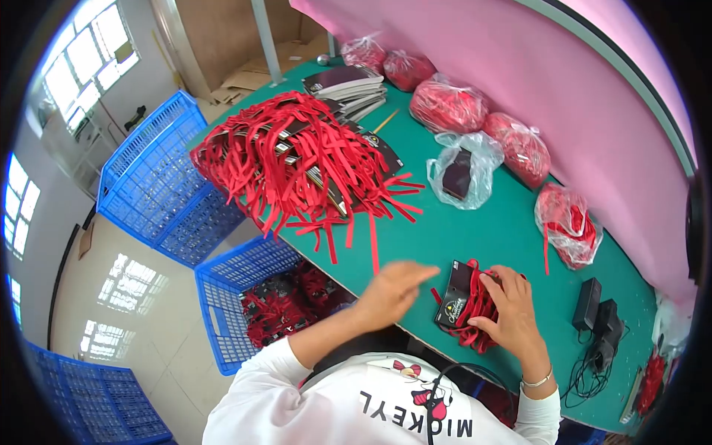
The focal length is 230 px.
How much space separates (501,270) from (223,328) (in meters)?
1.176

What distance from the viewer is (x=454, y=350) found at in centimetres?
35.8

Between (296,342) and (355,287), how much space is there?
15.1 cm

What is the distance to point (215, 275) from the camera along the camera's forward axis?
1.051 metres

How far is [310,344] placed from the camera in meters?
0.338

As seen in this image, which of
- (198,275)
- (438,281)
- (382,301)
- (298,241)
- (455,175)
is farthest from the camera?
(198,275)

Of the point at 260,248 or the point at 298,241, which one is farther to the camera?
the point at 260,248

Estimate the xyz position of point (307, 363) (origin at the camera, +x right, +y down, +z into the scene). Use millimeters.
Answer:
(-88, 248, 342)

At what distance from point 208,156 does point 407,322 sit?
71.5 cm

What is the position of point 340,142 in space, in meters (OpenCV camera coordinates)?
(-0.036, -0.185, 0.508)

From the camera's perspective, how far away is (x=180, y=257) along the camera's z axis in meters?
1.393

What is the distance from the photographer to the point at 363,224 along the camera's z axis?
18.80 inches

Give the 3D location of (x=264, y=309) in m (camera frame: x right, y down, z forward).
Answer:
(-0.516, 0.489, 1.145)

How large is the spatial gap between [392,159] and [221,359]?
104.2 cm

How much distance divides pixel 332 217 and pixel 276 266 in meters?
0.918

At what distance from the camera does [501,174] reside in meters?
0.552

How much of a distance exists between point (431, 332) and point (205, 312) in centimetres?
96.8

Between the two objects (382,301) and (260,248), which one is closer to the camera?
(382,301)

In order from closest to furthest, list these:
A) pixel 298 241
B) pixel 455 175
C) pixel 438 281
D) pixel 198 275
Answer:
pixel 438 281 → pixel 298 241 → pixel 455 175 → pixel 198 275

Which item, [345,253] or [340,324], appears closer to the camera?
[340,324]

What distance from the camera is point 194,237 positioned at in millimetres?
1393

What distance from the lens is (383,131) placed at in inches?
25.56

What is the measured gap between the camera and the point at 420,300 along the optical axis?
0.405 m
